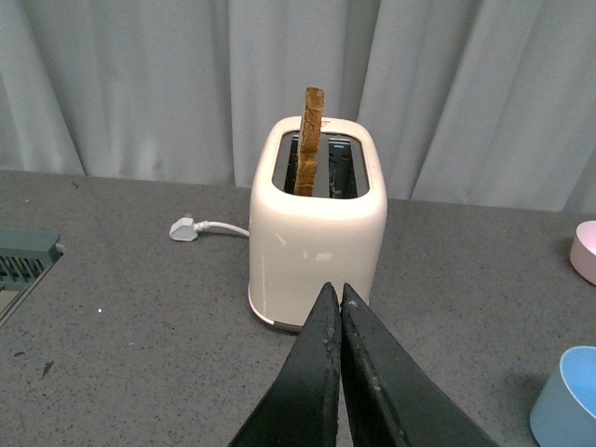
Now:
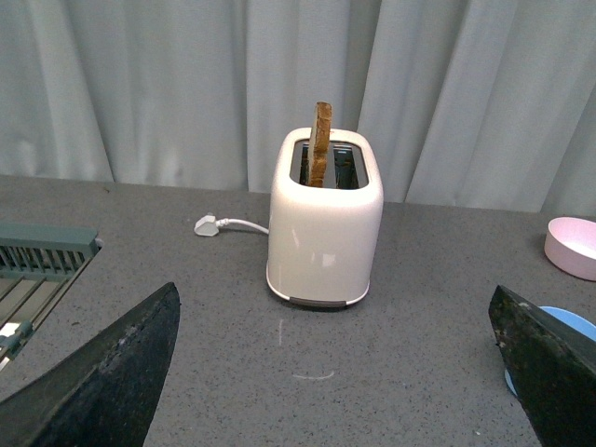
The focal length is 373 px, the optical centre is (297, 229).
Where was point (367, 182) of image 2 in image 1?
[367, 188]
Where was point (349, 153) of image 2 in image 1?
[347, 148]
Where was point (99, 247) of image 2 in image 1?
[60, 253]
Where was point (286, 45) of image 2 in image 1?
[274, 17]
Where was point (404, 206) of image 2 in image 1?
[410, 204]
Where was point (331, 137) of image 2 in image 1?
[326, 129]
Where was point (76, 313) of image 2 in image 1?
[22, 340]
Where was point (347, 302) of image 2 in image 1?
hidden
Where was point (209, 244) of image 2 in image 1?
[185, 251]
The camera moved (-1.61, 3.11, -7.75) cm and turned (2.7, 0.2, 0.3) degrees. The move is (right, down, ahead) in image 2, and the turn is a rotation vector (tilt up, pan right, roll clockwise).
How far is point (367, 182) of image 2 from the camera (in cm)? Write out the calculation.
Match in image 1: (367, 188)
Lens distortion: small
With the camera's turn undone = (367, 188) rotated by (-2.7, -0.2, -0.3) degrees = (365, 205)
Parallax in y = 205 - 182 = 23 px
Pixels from centre = 205 - 229 = -24 px
Depth = (focal length * move down - pixels from centre * move ahead) / parallax = (373 * 3.11 - (-24) * (-7.75)) / 23 = (1160.03 - 186) / 23 = 974.03 / 23 = 42.3 cm
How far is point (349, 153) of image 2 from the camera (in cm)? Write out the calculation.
Match in image 1: (347, 148)
Lens distortion: small
With the camera's turn undone = (347, 148) rotated by (-2.7, -0.2, -0.3) degrees = (345, 166)
Parallax in y = 166 - 153 = 13 px
Pixels from centre = 166 - 229 = -63 px
Depth = (focal length * move down - pixels from centre * move ahead) / parallax = (373 * 3.11 - (-63) * (-7.75)) / 13 = (1160.03 - 488.25) / 13 = 671.78 / 13 = 51.7 cm
